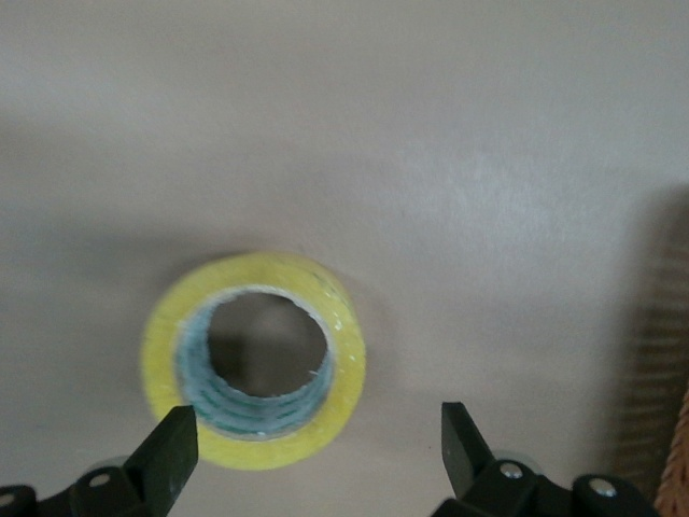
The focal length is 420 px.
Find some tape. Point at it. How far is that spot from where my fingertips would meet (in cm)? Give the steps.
Where the fingertips would meet: at (319, 411), depth ≈ 16.4 cm
Tape: at (248, 433), depth ≈ 21.7 cm
Ahead = object depth - fingertip depth = 21.7 - 16.4 = 5.3 cm
Right of the fingertips ≈ -4.1 cm
Down from the fingertips ≈ 3.1 cm
Distance = √(ahead² + right² + down²) = √(5.3² + (-4.1)² + 3.1²) = 7.4 cm
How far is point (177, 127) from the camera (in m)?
0.229
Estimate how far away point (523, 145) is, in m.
0.239
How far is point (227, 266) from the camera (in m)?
0.209
